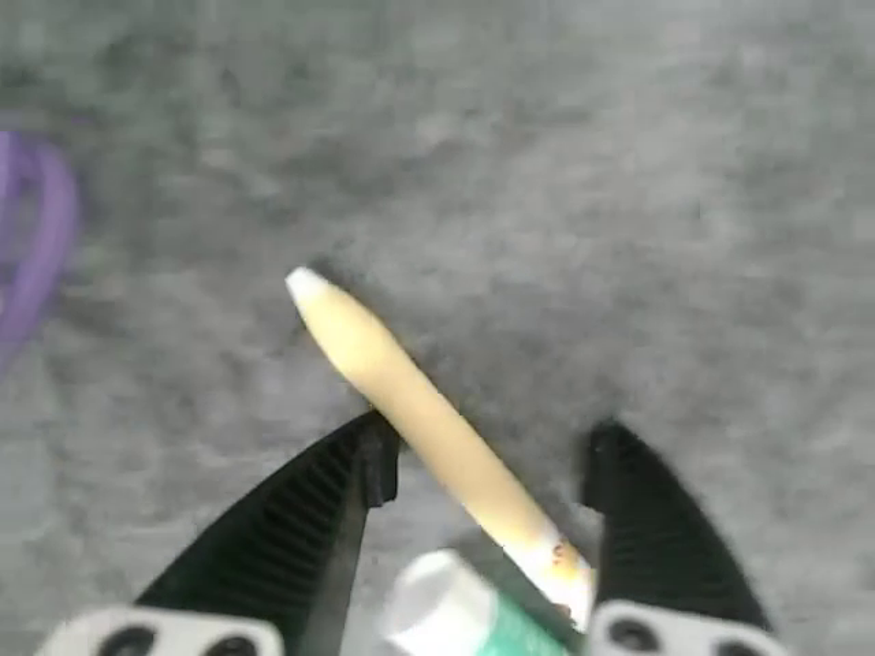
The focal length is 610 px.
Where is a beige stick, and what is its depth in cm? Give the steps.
Pixel: (412, 397)
Endpoints: (424, 462), (468, 423)
Size in pixels = √((468 − 424)² + (462 − 423)²) = 59 px
Actual size ≈ 1.1 cm
Distance from the camera = focal length × actual size / size in pixels = 610 × 1.1 / 59 = 11.4 cm
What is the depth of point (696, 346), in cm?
11.1
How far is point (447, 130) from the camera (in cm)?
9.7
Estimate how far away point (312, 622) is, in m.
0.08
